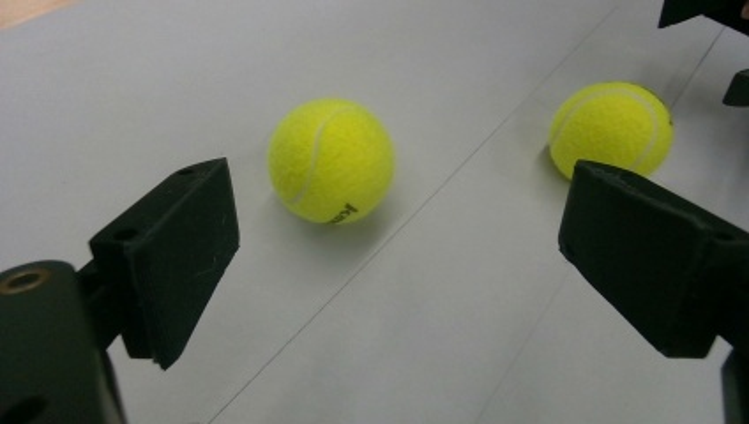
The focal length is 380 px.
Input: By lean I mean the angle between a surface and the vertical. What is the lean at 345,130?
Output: 78°
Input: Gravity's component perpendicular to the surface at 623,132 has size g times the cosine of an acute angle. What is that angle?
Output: 42°
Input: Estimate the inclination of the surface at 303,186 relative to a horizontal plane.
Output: 64°
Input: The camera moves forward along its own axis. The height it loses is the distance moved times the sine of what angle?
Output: 60°
